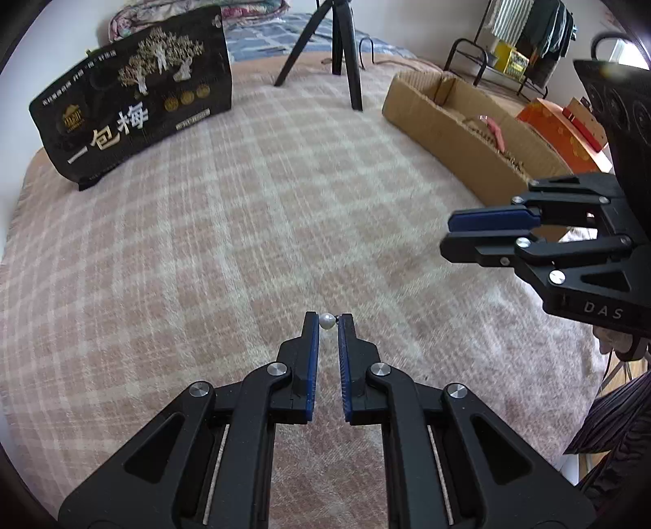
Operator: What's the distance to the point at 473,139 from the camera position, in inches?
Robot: About 7.4 in.
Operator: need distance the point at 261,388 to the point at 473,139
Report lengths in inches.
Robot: About 9.8 in.
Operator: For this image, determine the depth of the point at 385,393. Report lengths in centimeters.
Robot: About 7.1 cm.
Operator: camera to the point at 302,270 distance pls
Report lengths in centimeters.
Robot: About 17.0 cm.
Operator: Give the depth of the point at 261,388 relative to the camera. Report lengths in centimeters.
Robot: About 6.8 cm.
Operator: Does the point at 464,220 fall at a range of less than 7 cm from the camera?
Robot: No.
